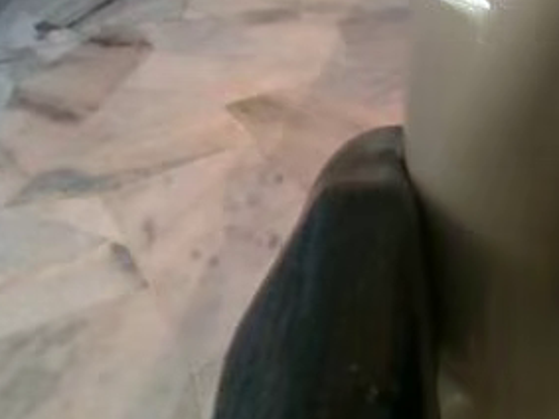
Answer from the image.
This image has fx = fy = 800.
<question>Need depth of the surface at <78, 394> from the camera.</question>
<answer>1.07 meters.</answer>
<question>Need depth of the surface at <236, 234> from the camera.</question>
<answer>1.29 meters.</answer>
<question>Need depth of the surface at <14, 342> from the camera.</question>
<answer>1.15 meters.</answer>
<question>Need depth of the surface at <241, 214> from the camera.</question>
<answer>1.32 meters.</answer>
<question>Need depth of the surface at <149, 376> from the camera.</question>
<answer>1.08 meters.</answer>
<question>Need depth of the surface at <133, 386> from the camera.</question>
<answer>1.07 meters.</answer>
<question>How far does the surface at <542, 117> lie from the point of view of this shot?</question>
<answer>0.07 meters.</answer>
